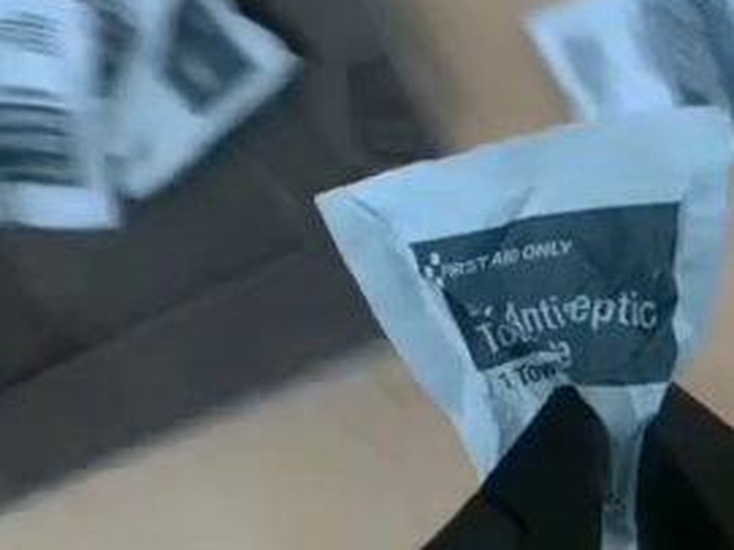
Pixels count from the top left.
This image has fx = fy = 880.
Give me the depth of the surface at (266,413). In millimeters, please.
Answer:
I'd estimate 256 mm.
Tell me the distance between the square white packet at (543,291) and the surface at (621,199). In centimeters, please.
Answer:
I'd say 1.4 cm.
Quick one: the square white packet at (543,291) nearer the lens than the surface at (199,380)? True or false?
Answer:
True
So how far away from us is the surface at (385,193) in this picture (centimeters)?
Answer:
Its depth is about 10.7 cm.
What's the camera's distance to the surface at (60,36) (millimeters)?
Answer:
About 214 mm.
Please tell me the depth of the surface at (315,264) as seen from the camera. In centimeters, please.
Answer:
Approximately 23.8 cm.
